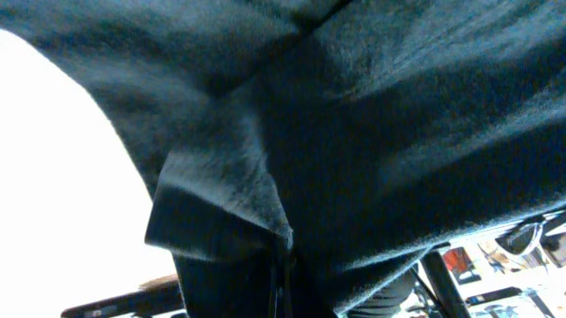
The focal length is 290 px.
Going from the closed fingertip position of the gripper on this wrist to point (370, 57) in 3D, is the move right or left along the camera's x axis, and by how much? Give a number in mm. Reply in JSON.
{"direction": "right", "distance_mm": 34}

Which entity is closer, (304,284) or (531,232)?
(304,284)

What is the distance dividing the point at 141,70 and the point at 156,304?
309 millimetres

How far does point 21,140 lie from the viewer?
0.119 meters

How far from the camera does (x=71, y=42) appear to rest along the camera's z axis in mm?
91

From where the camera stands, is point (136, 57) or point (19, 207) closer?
point (136, 57)

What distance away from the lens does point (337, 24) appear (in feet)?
0.327

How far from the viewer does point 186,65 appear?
0.345 feet

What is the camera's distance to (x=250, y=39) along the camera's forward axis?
10.1 cm

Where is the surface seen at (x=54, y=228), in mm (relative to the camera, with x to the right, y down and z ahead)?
(-146, 44, 181)

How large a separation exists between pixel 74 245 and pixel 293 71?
0.205 meters

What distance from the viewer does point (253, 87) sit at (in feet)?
0.377

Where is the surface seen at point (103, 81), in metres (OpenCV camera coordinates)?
(-0.065, -0.028, 0.103)

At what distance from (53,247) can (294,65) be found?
215mm

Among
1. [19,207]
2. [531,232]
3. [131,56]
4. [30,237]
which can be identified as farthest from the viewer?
[531,232]

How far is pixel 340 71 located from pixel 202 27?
0.169 feet

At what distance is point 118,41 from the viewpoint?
0.308 ft

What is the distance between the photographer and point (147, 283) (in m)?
0.305

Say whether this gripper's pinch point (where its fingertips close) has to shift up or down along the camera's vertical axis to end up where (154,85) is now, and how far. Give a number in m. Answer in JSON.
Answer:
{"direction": "up", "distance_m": 0.062}

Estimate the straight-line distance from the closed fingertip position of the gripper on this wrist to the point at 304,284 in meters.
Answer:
0.029

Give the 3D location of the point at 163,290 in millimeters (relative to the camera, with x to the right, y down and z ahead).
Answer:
(-139, 150, 329)

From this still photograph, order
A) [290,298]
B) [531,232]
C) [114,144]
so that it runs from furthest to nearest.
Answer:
[531,232], [114,144], [290,298]

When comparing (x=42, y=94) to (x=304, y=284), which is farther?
(x=42, y=94)

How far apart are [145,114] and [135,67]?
20mm

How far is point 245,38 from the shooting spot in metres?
0.101

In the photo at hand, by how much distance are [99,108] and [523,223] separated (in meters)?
0.422

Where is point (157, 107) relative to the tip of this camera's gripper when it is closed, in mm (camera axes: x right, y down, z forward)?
(-49, -55, 19)
